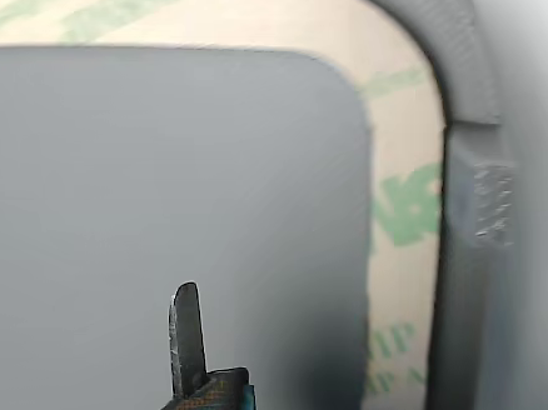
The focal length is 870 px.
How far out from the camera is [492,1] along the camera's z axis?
17.2 centimetres

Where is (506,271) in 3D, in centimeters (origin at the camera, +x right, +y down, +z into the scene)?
(5.3, 1.5, 19.2)

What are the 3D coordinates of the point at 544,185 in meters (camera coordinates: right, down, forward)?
(0.059, -0.005, 0.183)

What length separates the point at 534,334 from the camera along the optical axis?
0.20 meters

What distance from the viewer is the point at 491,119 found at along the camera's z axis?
0.420ft

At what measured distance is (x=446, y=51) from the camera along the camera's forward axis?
0.411 feet

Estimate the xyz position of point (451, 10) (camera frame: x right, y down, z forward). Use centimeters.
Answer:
(2.6, -2.9, 12.3)

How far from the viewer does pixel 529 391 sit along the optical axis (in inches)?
7.94

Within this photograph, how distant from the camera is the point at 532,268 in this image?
19.1cm

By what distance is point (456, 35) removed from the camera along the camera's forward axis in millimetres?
124

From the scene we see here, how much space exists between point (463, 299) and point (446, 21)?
4.6 centimetres

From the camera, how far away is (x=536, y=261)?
0.19m

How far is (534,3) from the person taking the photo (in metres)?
0.17
